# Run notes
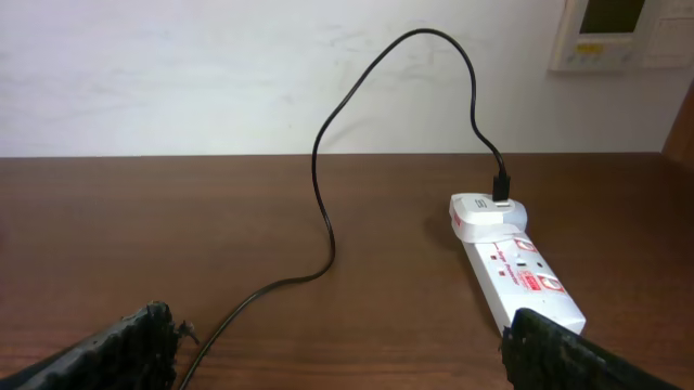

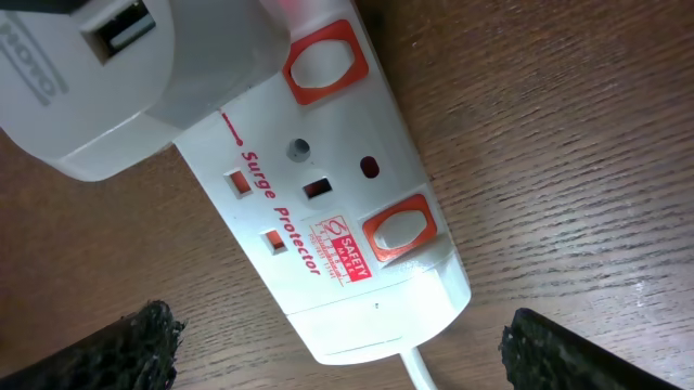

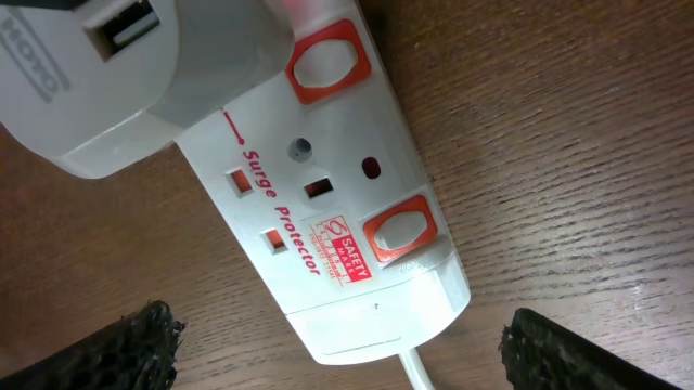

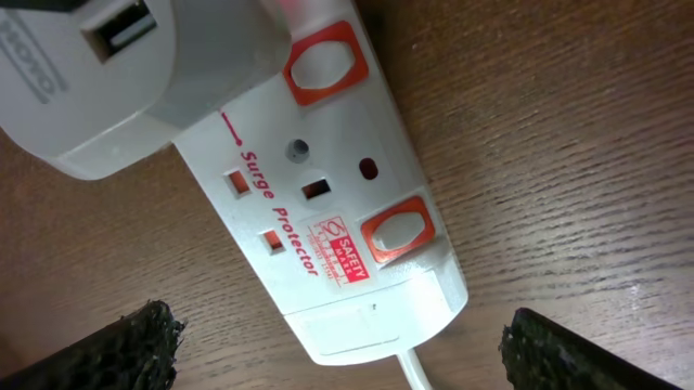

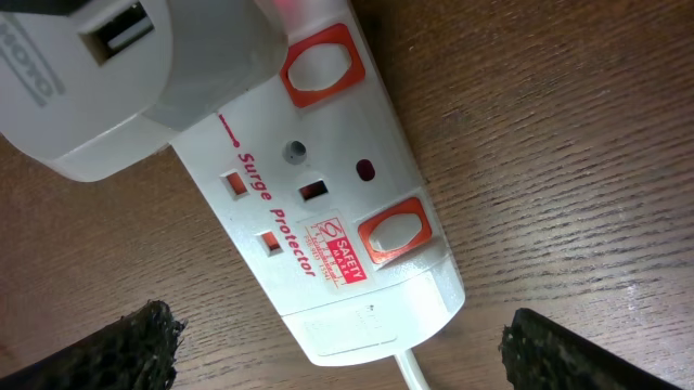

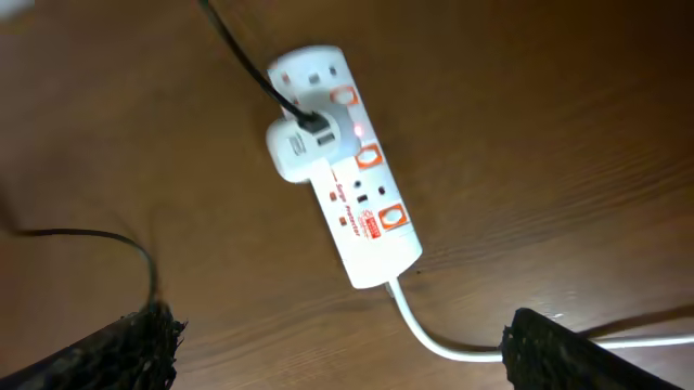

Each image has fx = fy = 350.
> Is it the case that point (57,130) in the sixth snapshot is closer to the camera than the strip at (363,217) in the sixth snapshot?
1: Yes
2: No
2
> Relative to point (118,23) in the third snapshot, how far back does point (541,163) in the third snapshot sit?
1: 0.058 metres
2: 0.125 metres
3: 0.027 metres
1
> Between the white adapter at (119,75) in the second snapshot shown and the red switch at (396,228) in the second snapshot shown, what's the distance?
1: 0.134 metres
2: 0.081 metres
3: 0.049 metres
2
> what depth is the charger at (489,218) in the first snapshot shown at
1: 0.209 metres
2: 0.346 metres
2
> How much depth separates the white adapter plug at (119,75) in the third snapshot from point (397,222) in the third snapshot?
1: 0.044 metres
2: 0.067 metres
1
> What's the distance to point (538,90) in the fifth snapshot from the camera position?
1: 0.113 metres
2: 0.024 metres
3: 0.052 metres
1
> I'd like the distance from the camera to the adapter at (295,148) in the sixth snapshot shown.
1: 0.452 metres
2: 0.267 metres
2
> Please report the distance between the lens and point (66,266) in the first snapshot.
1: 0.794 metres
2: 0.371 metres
2
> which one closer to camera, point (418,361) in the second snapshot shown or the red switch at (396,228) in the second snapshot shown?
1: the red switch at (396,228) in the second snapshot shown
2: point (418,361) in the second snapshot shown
1
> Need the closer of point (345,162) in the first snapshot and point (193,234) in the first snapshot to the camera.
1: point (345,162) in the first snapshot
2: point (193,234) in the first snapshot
2
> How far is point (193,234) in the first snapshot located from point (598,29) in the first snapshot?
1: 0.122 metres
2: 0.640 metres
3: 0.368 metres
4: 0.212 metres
2
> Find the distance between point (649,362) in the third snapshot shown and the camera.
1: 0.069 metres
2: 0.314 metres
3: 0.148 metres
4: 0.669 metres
3
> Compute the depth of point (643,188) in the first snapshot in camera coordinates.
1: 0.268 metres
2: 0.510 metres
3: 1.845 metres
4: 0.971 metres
2
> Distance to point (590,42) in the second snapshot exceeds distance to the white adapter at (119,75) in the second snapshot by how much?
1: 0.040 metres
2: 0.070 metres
1
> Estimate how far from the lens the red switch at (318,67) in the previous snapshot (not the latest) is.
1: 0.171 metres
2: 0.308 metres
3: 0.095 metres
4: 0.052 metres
3
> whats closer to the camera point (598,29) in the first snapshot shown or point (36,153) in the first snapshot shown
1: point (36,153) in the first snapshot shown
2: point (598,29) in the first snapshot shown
2
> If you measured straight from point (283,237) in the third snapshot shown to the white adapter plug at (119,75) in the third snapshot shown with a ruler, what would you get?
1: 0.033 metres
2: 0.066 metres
2
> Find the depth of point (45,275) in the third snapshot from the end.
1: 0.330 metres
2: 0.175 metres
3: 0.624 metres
2
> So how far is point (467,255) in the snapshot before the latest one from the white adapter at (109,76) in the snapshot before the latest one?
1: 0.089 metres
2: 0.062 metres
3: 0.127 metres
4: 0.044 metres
3
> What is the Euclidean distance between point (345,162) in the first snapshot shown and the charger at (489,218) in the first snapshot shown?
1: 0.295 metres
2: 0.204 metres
1
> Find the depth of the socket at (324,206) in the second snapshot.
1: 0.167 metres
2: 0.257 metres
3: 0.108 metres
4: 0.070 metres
3
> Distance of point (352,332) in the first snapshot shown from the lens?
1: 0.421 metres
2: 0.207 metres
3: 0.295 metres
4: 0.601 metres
3
